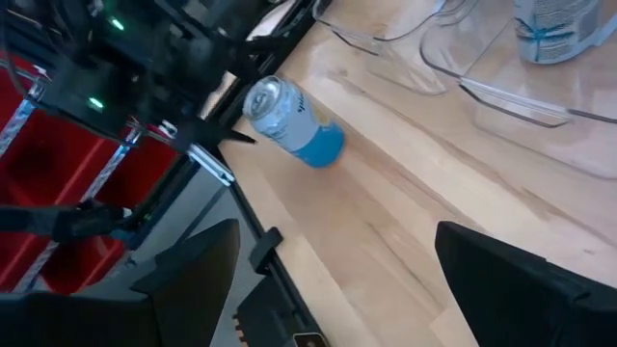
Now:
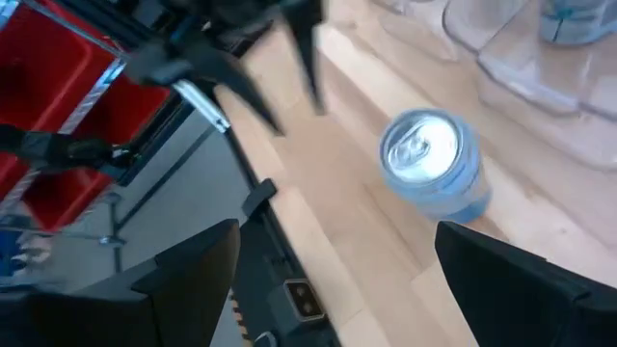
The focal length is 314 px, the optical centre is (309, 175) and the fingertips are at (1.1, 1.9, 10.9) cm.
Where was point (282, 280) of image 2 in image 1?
[292, 334]
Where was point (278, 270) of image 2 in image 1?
[287, 323]
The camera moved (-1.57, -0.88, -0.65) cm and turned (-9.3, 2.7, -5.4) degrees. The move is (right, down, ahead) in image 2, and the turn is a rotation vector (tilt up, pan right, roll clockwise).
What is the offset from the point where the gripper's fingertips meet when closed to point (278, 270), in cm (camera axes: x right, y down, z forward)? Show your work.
In image 1: (287, 323)
Lens distortion: small
Corrected for the turn = (287, 323) rotated by (9.3, -2.7, 5.4) degrees = (263, 262)
Disparity in x = 263 - 278 = -15 px
Pixels from centre = 263 - 309 = -46 px
Depth = (focal length × move right - pixels from centre × move ahead) / disparity = (314 × (-1.57) - (-46) × (-0.65)) / (-15) = (-492.98 - 29.9) / (-15) = -522.88 / (-15) = 34.9 cm
Right of the camera = (x - centre x) × depth / focal length = (278 - 309) × 34.9 / 314 = -3.4 cm
Down from the camera = (y - centre y) × depth / focal length = (270 - 175) × 34.9 / 314 = 10.6 cm
Offset = (right, down, depth) - fingertips = (-3.4, 10.6, 34.9) - (1.1, 1.9, 10.9) = (-4.5, 8.7, 24.0) cm
Between the fingers? no
